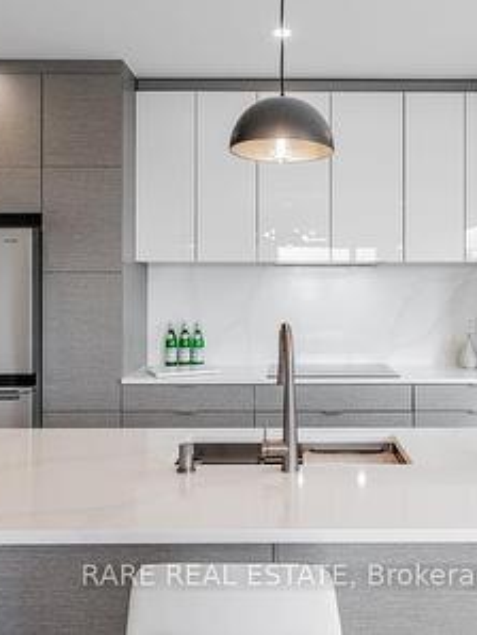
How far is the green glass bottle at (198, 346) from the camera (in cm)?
420.3
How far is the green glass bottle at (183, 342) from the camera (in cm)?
417.6
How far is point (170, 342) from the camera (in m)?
4.145
